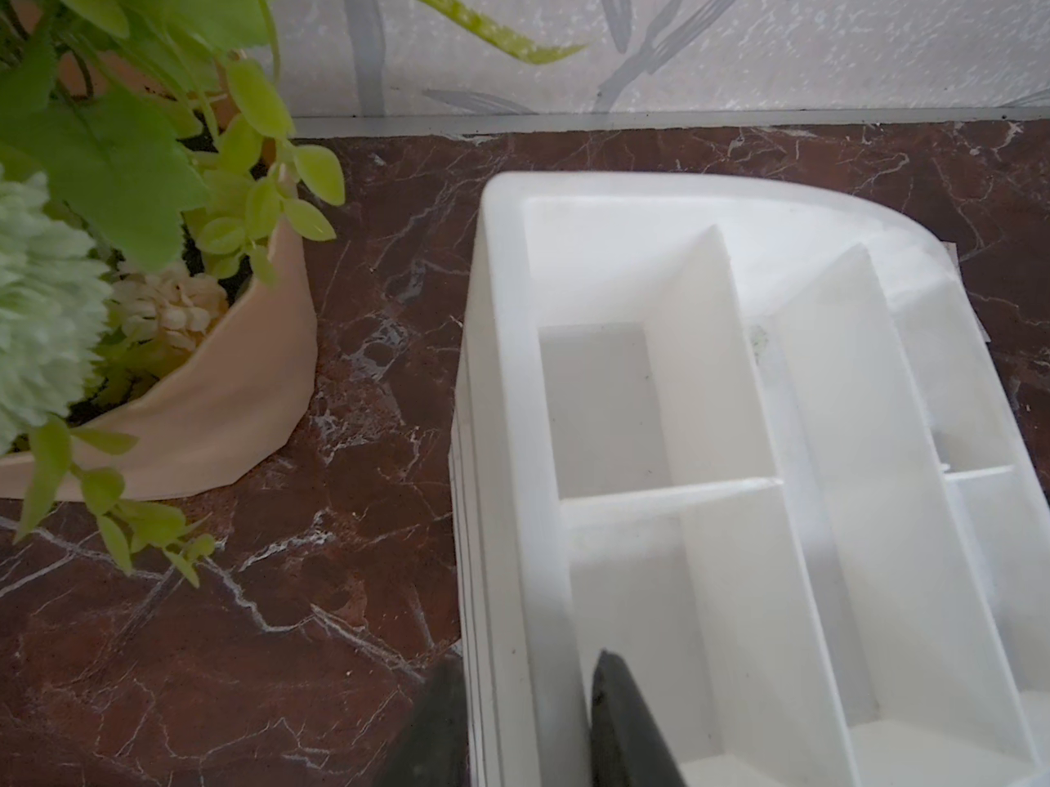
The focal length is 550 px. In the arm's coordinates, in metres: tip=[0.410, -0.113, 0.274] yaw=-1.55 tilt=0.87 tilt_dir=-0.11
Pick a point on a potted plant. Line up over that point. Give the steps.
Potted plant: pixel (33, 180)
Where the gripper would land: (528, 683)
Offset right in the picture ~ -0.099 m
Offset up in the picture ~ 0.084 m
Picture right, in the arm's axes = (cos(yaw), sin(yaw)) = (cos(-1.55), sin(-1.55)) = (0.021, -1.000)
Picture up, in the arm's axes = (-sin(yaw), cos(yaw)) = (1.000, 0.021)
Move = offset right * picture right + offset up * picture up = -0.099 * (0.021, -1.000) + 0.084 * (1.000, 0.021) = (0.082, 0.101) m
Goal = tip + move = (0.410, -0.113) + (0.082, 0.101) = (0.492, -0.012) m
Length of the move = sqrt(0.082**2 + 0.101**2) = 0.130 m
Lined up to begin with (within 0.02 m)? 0.130 >= 0.02, so no
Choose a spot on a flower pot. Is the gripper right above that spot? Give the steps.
Flower pot: pixel (217, 414)
Where the gripper would land: (528, 683)
Offset right in the picture ~ -0.106 m
Offset up in the picture ~ 0.079 m
Picture right, in the arm's axes = (cos(yaw), sin(yaw)) = (cos(-1.55), sin(-1.55)) = (0.021, -1.000)
Picture up, in the arm's axes = (-sin(yaw), cos(yaw)) = (1.000, 0.021)
Move = offset right * picture right + offset up * picture up = -0.106 * (0.021, -1.000) + 0.079 * (1.000, 0.021) = (0.077, 0.108) m
Goal = tip + move = (0.410, -0.113) + (0.077, 0.108) = (0.487, -0.005) m
Length of the move = sqrt(0.077**2 + 0.108**2) = 0.133 m
Lined up (within 0.02 m)? 0.133 >= 0.02, so no
